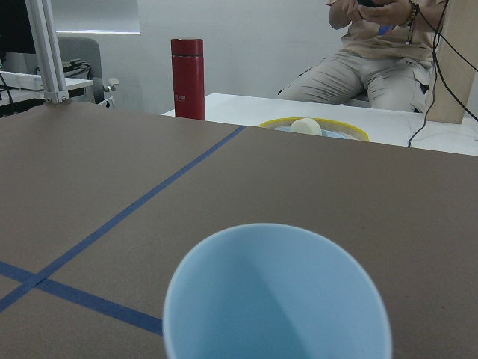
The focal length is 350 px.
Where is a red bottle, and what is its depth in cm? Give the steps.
Position in the image: (187, 50)
Edge pixels: (172, 79), (203, 78)
Size in the image = √((203 − 172)² + (79 − 78)²) = 31 px
True size ≈ 6.2 cm
Depth = focal length × true size / size in the image = 350 × 6.2 / 31 = 70.0 cm
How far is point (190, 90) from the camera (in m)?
0.705
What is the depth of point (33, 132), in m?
0.539
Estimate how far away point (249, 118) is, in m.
0.999
